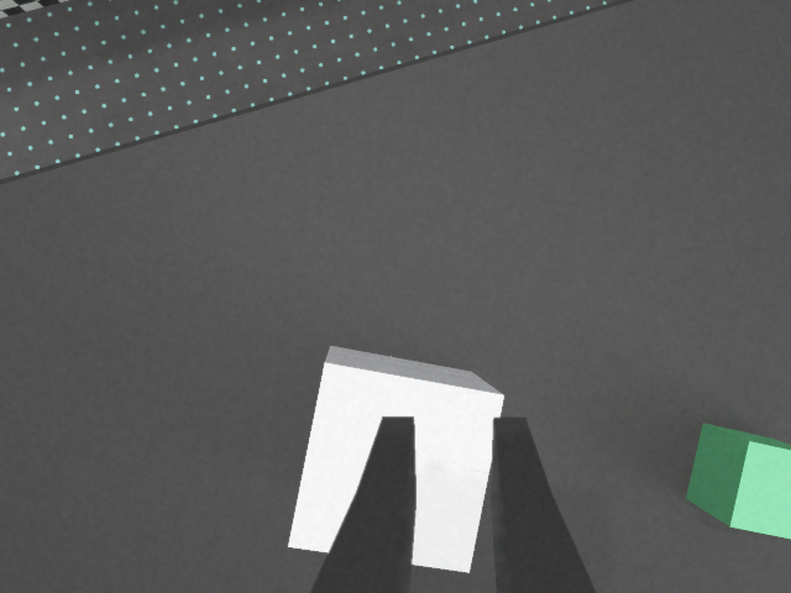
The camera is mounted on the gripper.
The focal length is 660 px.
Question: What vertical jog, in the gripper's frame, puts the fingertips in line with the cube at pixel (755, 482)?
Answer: down: 0.066m

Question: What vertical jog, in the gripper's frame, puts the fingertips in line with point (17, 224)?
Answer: up: 0.007m

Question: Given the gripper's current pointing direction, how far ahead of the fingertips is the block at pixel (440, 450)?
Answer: about 0.053m

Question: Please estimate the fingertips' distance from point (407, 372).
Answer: about 0.074m

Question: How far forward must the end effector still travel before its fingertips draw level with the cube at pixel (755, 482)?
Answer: about 0.079m

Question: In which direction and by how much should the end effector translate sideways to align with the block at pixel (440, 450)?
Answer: left: 0.003m

